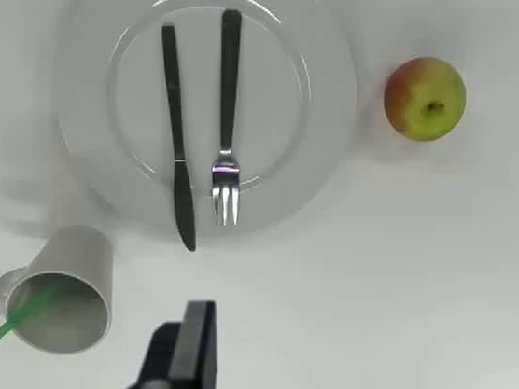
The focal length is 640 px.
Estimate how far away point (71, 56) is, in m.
0.533
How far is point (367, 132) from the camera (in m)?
0.587
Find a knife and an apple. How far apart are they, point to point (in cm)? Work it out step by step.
Knife: at (175, 117), depth: about 56.1 cm
Apple: at (424, 101), depth: about 51.9 cm
Offset across the image: about 20.8 cm
Depth offset = 56.1 - 51.9 = 4.2 cm
Distance = sqrt(offset across the image^2 + depth offset^2) = sqrt(20.8^2 + 4.2^2) = 21.2 cm
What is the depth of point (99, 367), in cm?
70.3
